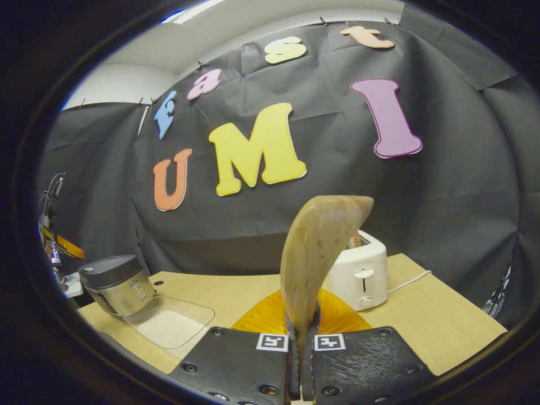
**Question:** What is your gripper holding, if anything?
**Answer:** A curved wooden object

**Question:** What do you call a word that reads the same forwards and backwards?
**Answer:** It is called a palindrome.

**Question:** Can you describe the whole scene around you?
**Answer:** I'm looking through a fisheye lens at a light wooden table in front of a black backdrop decorated with colorful letters spelling "Fast UMI". On the table are a white toaster, a round yellow-orange object, and a silver and dark container beside a clear, flat item. My gripper, which has black-and-white markers on it, is holding a curved wooden piece upright.

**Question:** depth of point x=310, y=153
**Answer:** 52.4 cm.

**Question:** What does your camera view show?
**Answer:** A black gripper holds a curved wooden object over a light wooden table, with a white toaster behind it and colorful letters on a dark backdrop.

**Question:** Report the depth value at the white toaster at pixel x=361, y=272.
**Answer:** 26.9 cm.

